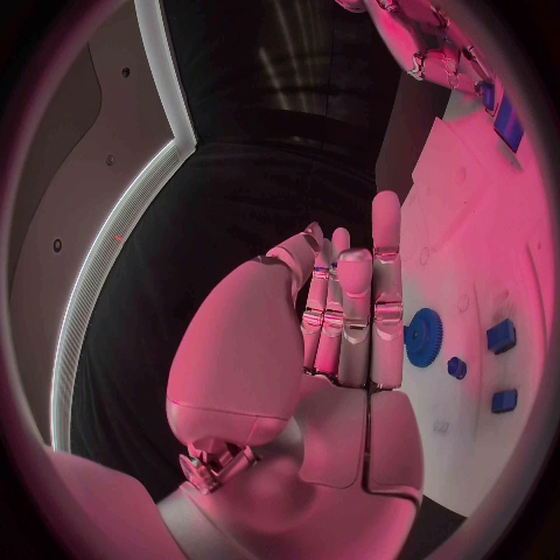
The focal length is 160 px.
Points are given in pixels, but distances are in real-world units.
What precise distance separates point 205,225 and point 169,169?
34.64 inches

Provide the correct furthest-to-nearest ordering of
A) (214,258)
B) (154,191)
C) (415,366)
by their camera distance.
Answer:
(154,191) → (214,258) → (415,366)

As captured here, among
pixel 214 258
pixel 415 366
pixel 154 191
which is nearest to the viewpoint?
pixel 415 366

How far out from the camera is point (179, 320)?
0.64m

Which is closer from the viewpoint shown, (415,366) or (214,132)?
(415,366)

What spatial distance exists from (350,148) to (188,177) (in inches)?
50.36

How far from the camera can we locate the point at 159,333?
0.61 m

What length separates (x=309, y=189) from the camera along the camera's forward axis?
87.4cm

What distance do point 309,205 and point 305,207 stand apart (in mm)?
28

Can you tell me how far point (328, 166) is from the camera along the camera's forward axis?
37.65 inches

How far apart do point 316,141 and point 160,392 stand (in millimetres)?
1550

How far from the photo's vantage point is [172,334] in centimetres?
61.4

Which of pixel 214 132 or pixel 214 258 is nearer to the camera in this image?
pixel 214 258

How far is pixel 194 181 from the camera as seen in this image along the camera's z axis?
40.71 inches

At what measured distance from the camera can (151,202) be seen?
100.3 centimetres

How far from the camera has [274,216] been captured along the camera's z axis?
814 millimetres

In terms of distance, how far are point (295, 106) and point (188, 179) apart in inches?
36.88

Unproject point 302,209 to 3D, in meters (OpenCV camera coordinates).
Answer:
(0.116, -0.306, 0.816)

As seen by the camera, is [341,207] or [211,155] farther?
[211,155]

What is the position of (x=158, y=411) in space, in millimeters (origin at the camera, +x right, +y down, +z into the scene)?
(-546, 467, 471)

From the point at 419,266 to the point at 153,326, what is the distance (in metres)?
0.99

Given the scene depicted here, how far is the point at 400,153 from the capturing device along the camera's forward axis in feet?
0.98

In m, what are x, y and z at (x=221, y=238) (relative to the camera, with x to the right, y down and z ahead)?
(-0.321, -0.175, 0.790)
